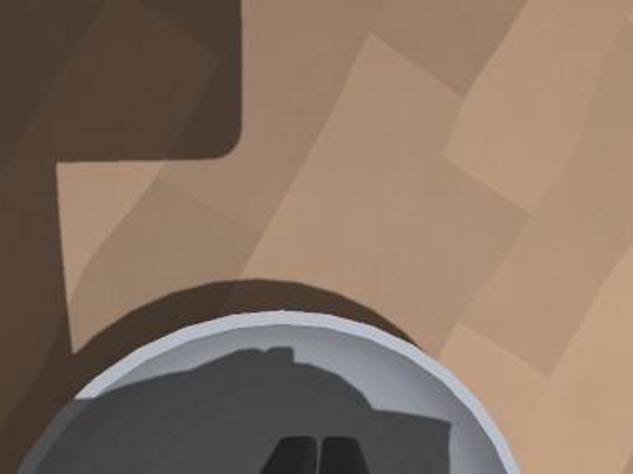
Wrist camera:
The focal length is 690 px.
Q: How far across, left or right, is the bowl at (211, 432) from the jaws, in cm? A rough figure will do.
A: Should be 3cm to the left.
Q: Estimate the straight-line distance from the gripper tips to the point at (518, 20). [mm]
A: Close to 145mm.
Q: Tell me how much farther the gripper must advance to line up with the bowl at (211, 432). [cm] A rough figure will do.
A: I'd say 4cm.
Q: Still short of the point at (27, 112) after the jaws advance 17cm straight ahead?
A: Nope
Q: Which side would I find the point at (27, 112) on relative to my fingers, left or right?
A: Left, as far as I can tell.
